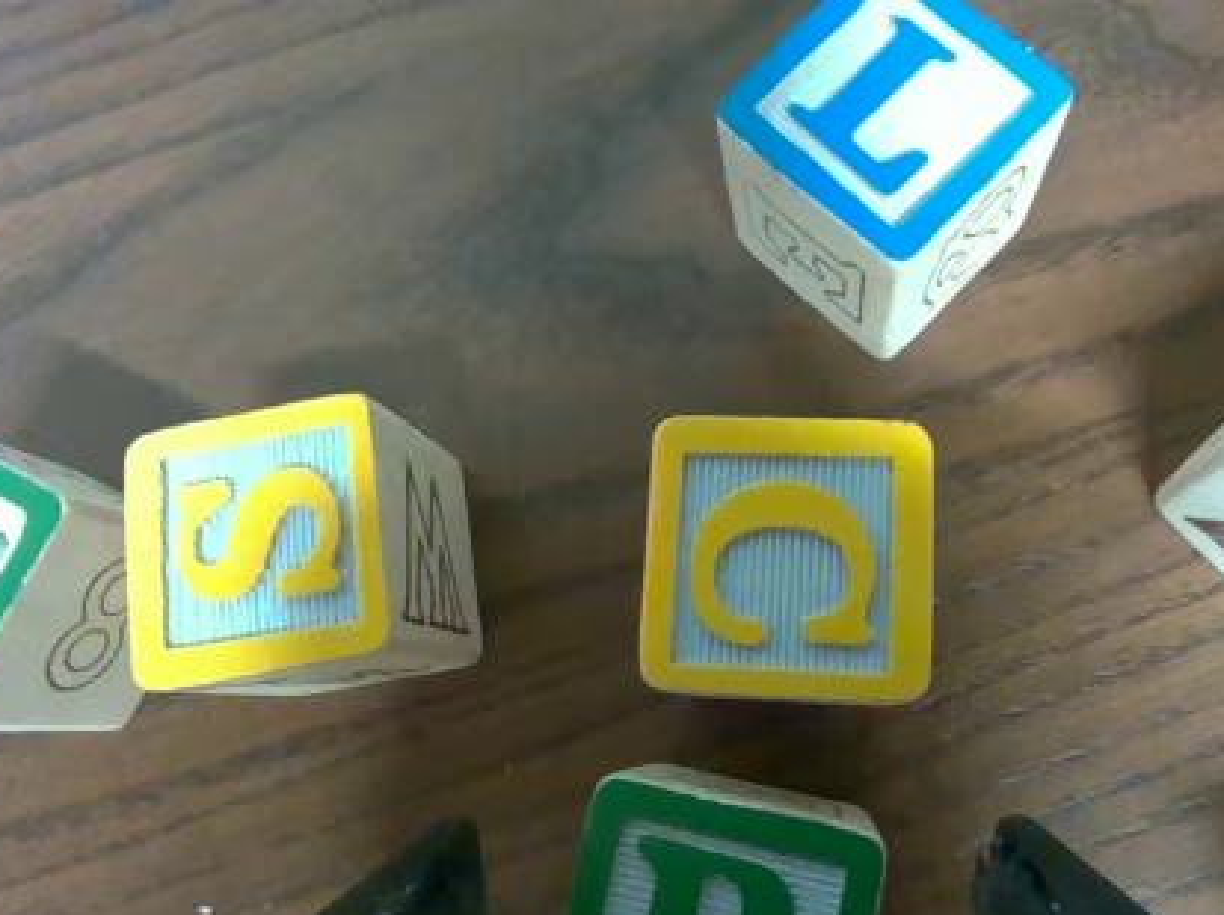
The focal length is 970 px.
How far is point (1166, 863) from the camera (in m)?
0.118
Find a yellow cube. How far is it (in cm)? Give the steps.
Pixel: (789, 498)
Edges: (647, 553), (931, 564)
Apparent span = sqrt((931 - 647)**2 + (564 - 553)**2) = 284 px
Physical span ~ 3.0 cm
Distance = focal length * physical span / apparent span = 970 * 3.0 / 284 = 10.2 cm
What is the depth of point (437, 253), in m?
0.145
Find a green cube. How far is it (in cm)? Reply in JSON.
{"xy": [730, 869], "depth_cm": 9.6}
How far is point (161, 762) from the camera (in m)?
0.133
